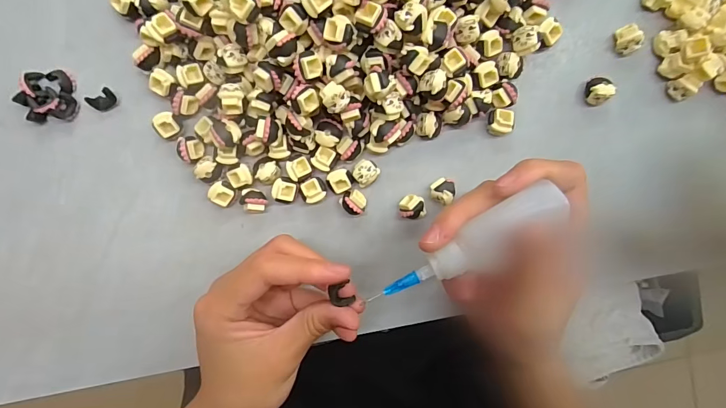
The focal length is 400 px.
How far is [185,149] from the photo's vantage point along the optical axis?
9.43 inches

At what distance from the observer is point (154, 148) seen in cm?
25.1

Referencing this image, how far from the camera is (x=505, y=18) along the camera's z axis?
9.42 inches

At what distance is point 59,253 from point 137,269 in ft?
0.17

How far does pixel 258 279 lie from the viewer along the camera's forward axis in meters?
0.20

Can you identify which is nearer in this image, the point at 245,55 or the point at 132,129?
the point at 245,55

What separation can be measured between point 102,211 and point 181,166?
0.06 meters

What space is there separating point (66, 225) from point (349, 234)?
183 millimetres

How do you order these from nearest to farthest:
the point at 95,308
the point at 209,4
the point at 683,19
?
the point at 209,4, the point at 683,19, the point at 95,308

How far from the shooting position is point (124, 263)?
0.26 m

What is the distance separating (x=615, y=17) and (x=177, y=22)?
26.5 centimetres

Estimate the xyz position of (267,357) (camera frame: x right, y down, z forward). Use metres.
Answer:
(-0.050, 0.081, 0.210)

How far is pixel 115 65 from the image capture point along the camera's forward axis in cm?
24.5

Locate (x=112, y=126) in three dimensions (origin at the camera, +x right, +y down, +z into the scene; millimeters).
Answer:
(-158, -49, 250)

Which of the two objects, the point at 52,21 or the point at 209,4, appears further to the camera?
the point at 52,21

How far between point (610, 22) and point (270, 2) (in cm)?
21.0

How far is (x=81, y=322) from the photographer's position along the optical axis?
0.874ft

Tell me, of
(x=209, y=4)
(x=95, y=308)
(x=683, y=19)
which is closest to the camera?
(x=209, y=4)

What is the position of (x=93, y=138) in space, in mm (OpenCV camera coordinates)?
(-169, -41, 250)

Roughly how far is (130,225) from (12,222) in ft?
0.24

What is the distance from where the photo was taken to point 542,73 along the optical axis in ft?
0.83

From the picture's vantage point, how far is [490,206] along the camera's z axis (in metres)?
0.19
